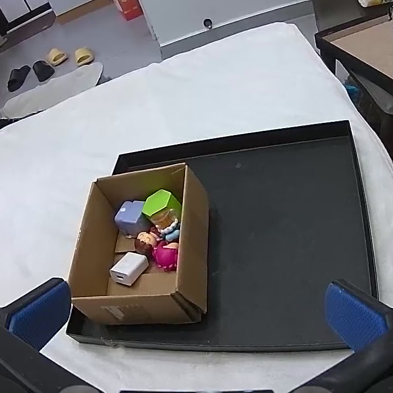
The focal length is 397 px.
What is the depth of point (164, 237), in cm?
50.1
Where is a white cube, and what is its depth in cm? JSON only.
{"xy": [127, 270], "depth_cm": 49.0}
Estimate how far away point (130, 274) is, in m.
0.49
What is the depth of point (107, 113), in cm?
81.7
